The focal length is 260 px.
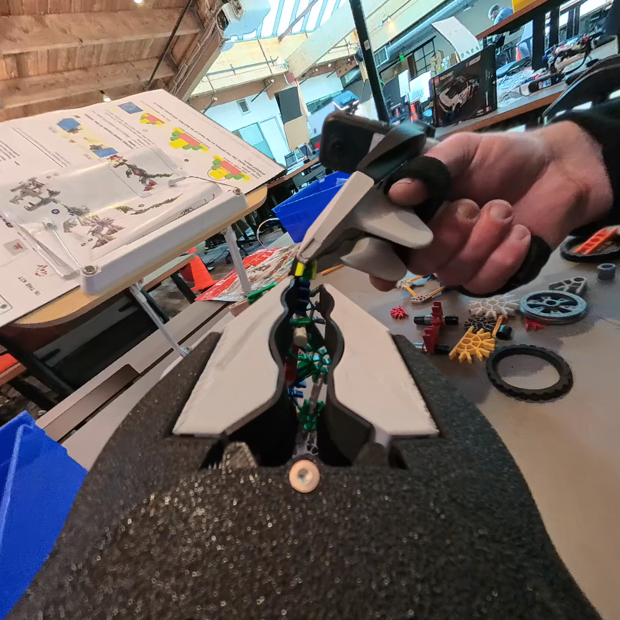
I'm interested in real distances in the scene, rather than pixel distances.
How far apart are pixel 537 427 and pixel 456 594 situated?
6.39 inches

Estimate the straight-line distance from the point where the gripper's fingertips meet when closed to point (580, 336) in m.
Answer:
0.20

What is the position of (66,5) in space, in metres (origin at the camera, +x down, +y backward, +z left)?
(-3.694, -3.151, 2.951)

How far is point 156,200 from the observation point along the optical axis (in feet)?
1.06

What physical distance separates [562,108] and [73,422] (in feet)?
2.94

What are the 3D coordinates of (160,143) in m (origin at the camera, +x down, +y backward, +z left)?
(-0.247, -0.386, 0.221)

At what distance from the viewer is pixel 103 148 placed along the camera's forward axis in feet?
1.16

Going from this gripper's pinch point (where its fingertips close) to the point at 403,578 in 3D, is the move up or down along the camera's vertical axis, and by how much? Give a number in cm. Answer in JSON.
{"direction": "down", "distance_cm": 5.6}

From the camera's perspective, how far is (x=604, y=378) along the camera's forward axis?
158 millimetres

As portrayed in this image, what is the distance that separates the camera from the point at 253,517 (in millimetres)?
46

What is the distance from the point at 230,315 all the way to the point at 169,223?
0.20 metres

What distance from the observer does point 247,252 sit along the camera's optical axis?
14.261 feet

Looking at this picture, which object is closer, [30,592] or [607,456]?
[30,592]

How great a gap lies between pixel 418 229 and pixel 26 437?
12.68 inches

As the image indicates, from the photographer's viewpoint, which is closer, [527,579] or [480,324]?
[527,579]

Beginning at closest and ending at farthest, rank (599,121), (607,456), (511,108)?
(607,456) < (599,121) < (511,108)

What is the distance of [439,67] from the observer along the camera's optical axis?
490.9 centimetres

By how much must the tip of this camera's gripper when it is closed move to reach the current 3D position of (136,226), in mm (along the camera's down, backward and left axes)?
(-76, -132, 190)

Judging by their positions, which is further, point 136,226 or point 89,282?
point 136,226

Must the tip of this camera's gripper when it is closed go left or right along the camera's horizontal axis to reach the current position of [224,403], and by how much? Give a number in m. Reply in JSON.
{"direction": "left", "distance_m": 0.023}

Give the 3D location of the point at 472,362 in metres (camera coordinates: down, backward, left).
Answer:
(0.041, -0.203, -0.127)

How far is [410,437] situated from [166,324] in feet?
2.13

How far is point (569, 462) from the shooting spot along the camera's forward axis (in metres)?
0.14

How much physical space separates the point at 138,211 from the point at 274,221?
2.65 metres

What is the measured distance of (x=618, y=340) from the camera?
172 millimetres

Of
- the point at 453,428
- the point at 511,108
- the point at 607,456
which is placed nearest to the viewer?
the point at 453,428

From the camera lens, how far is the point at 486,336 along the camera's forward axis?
212 mm
